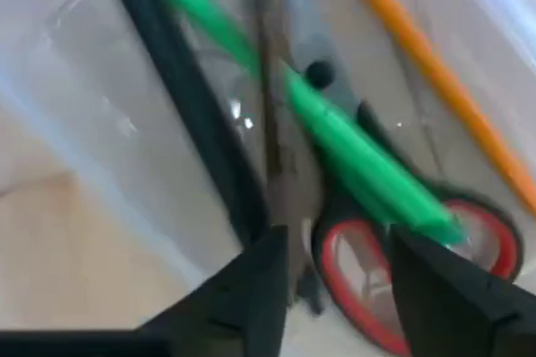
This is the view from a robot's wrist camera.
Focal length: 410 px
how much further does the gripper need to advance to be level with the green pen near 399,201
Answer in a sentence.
Only counting the approach direction, the green pen near 399,201 is forward of the fingertip plane by 26 millimetres.
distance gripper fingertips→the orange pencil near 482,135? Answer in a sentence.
Distance from the claw tips to the orange pencil near 482,135 is estimated at 77 millimetres.
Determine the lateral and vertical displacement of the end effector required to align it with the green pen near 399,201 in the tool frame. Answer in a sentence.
In the plane normal to the approach direction, the tool must move to align with the green pen near 399,201 by 18 millimetres to the right and 2 millimetres up.
